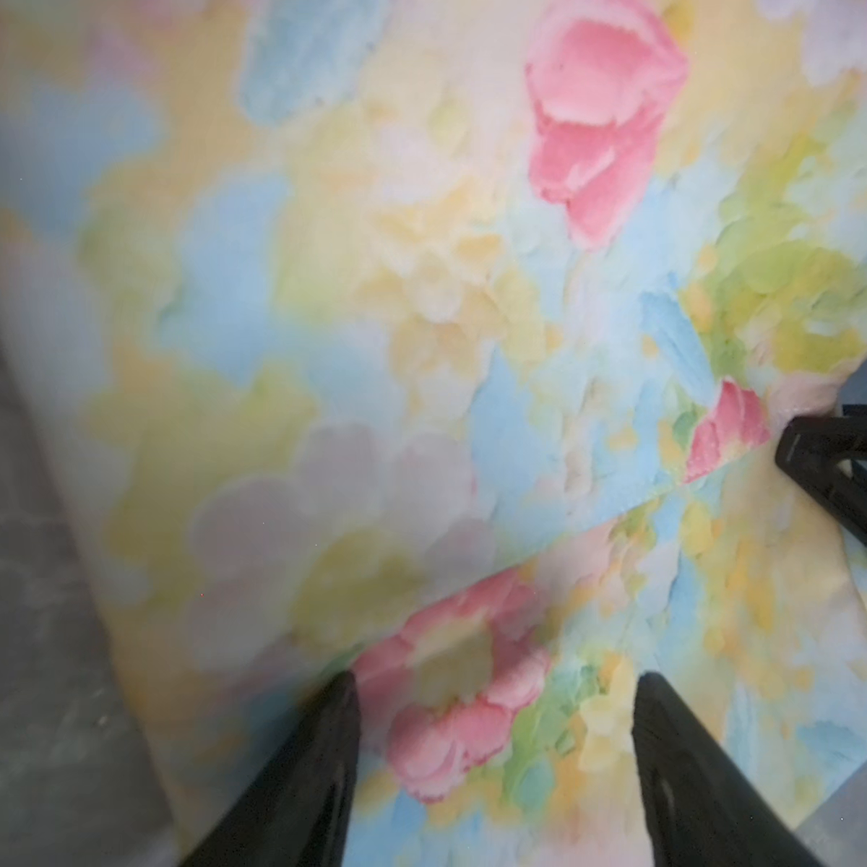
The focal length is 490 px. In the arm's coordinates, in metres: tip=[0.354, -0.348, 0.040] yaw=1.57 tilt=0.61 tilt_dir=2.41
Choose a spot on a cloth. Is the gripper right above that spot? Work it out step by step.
Cloth: at (423, 278)
Going straight down, the gripper lands at: (472, 676)
Offset right in the image ≈ -0.016 m
Offset up in the image ≈ 0.073 m
Image right, in the arm's axes = (cos(yaw), sin(yaw)) = (cos(1.57), sin(1.57)) = (0.001, 1.000)
Image up, in the arm's axes = (-sin(yaw), cos(yaw)) = (-1.000, 0.001)
Move = offset right × image right + offset up × image up = -0.016 × (0.001, 1.000) + 0.073 × (-1.000, 0.001) = (-0.073, -0.016) m
New position = tip + move = (0.354, -0.348) + (-0.073, -0.016) = (0.281, -0.364) m
Length of the move = √((-0.073)² + (-0.016)²) = 0.075 m
Lined up (within 0.02 m)? 0.075 ≥ 0.02, so no
